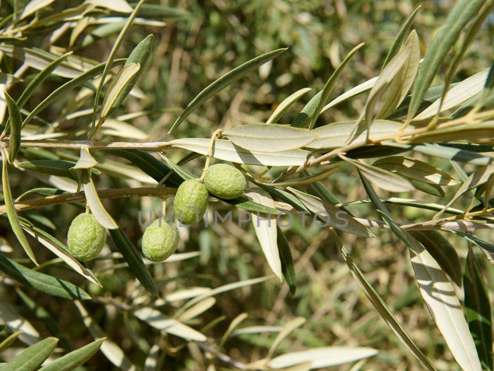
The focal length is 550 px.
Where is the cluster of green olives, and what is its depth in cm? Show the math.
Pixel: (160, 228)
Edge pixels: (72, 254), (246, 181)
Apparent size = √((246 − 72)² + (254 − 181)²) = 189 px
Actual size ≈ 7.5 cm
Distance from the camera = focal length × actual size / apparent size = 550 × 7.5 / 189 = 21.8 cm
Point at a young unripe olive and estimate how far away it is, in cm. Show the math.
Pixel: (85, 237)
Edge pixels: (84, 260), (86, 213)
Apparent size = √((86 − 84)² + (260 − 213)²) = 47 px
Actual size ≈ 1.9 cm
Distance from the camera = focal length × actual size / apparent size = 550 × 1.9 / 47 = 22.2 cm
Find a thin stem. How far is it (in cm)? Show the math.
Pixel: (209, 153)
Edge pixels: (201, 180), (218, 129)
Apparent size = √((218 − 201)² + (180 − 129)²) = 54 px
Actual size ≈ 2.1 cm
Distance from the camera = focal length × actual size / apparent size = 550 × 2.1 / 54 = 21.4 cm
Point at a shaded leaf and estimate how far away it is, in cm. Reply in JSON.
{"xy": [478, 311], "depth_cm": 26.5}
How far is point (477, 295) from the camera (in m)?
0.266
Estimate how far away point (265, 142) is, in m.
0.206
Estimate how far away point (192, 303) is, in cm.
35.0
